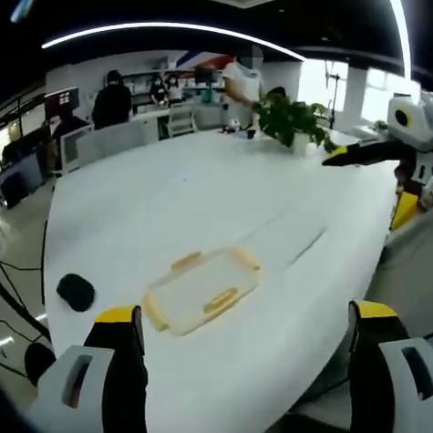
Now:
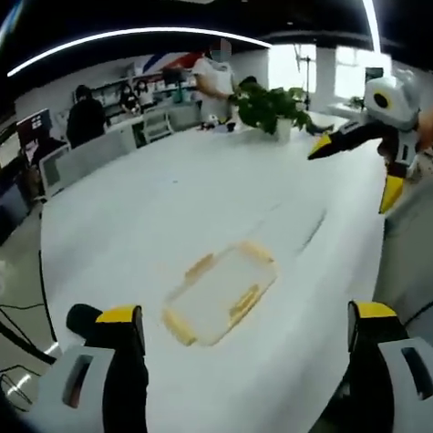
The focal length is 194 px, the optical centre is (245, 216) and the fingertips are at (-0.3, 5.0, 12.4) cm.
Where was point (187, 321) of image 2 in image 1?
[164, 308]
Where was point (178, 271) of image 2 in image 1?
[167, 261]
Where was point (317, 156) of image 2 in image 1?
[331, 163]
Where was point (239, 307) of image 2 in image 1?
[214, 305]
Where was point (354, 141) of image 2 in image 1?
[370, 157]
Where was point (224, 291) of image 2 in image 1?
[205, 288]
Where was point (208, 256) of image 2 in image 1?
[196, 253]
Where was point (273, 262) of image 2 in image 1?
[258, 269]
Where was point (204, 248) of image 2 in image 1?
[197, 245]
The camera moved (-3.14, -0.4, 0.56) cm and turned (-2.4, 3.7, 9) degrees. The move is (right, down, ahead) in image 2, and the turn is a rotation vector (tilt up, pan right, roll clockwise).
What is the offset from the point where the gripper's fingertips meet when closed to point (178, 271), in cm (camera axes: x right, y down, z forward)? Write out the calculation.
Match in image 1: (167, 261)
Lens distortion: too large to triangulate
Depth ≈ 32.3 cm
Right of the camera ≈ -12.1 cm
Down from the camera ≈ 9.8 cm
From the fingertips = (right, down, depth) - fingertips = (-12.1, 9.8, 32.3) - (-0.3, 5.0, 12.4) = (-11.8, 4.8, 19.9) cm
Between the fingers? no
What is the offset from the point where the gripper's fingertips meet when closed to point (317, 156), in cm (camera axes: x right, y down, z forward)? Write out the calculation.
Match in image 1: (331, 163)
Lens distortion: too large to triangulate
Depth ≈ 27.6 cm
Right of the camera ≈ 11.1 cm
Down from the camera ≈ -9.4 cm
From the fingertips = (right, down, depth) - fingertips = (11.1, -9.4, 27.6) - (-0.3, 5.0, 12.4) = (11.4, -14.4, 15.2) cm
Between the fingers? no
